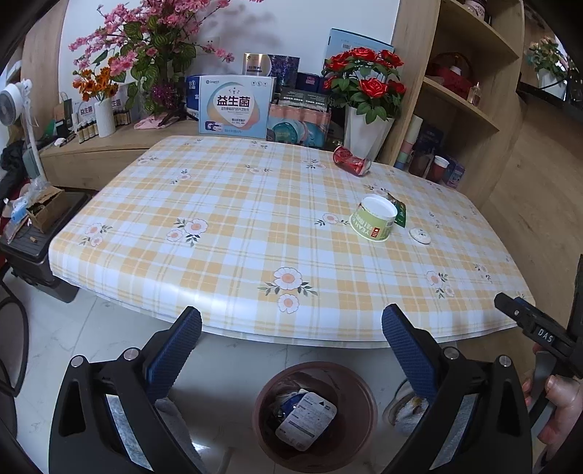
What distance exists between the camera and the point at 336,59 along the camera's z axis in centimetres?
55.2

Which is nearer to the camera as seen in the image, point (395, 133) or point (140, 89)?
point (395, 133)

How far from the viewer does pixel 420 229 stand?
0.422 meters

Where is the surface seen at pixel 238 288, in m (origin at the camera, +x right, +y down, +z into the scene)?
(-0.066, 0.059, 0.279)

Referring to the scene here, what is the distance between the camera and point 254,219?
379 mm

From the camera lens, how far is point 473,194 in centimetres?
70.9

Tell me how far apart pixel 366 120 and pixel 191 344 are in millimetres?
671

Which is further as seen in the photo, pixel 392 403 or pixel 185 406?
pixel 392 403

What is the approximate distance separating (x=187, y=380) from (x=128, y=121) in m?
1.250

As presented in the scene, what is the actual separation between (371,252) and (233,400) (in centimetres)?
58.4

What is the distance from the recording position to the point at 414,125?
61.6 cm

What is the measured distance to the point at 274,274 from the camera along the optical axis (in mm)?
305

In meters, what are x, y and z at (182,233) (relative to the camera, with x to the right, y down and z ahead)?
(-0.172, -0.015, 0.331)

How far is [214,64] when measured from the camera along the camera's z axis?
0.767 metres

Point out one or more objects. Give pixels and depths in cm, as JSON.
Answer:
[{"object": "brown trash bin", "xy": [315, 412], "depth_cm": 48.1}, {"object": "green paper cup", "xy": [373, 218], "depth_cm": 36.9}]

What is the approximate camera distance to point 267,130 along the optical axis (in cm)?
68.0

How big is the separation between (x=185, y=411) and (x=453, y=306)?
0.745m

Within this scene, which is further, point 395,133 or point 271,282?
point 395,133
